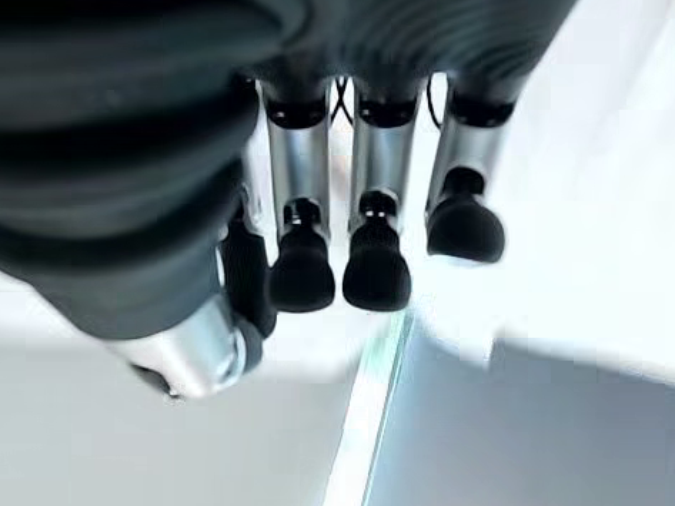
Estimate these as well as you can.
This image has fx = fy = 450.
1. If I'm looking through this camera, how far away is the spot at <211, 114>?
68 millimeters
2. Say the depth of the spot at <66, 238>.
75 millimeters
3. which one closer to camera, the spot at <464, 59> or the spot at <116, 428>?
the spot at <464, 59>
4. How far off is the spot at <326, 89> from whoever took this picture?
111 millimeters
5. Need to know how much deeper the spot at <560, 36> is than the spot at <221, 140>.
227 millimeters
